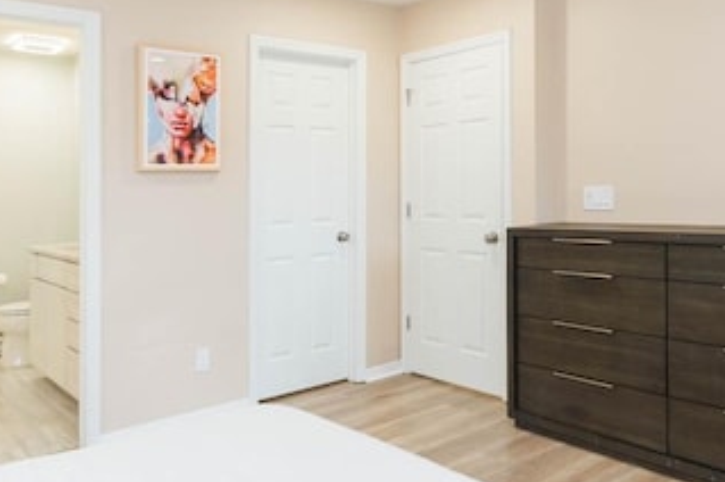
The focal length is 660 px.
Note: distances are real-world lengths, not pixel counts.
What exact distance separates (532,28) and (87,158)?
2.51 m

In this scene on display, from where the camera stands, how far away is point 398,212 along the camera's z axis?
4.59m

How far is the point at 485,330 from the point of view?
412 centimetres

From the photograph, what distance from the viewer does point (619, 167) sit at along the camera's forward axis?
3590 mm

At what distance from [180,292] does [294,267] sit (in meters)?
0.79

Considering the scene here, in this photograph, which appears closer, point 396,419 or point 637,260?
point 637,260

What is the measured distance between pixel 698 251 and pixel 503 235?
51.4 inches

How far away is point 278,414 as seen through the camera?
76.8 inches

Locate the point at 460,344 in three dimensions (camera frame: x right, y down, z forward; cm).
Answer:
(61, 64, 429)

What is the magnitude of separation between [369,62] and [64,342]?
2.58 metres

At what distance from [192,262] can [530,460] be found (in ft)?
6.57

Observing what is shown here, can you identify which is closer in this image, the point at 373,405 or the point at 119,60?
the point at 119,60

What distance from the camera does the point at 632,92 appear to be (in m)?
3.49

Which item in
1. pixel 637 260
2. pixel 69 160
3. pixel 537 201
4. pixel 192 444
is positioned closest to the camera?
pixel 192 444

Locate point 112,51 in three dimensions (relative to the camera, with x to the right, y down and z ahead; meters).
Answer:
(-1.30, -0.99, 3.32)

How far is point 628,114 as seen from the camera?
3.53 meters

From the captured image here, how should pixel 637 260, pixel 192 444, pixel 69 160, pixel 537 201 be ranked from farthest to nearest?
pixel 69 160
pixel 537 201
pixel 637 260
pixel 192 444

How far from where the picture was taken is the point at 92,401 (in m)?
3.37

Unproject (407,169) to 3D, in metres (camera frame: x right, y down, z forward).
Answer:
(0.31, -0.50, 4.52)

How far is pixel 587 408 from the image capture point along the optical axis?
329 cm

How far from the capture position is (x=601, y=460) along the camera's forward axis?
10.5 feet

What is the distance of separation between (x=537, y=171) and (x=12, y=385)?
372 cm

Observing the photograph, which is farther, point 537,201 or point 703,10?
point 537,201
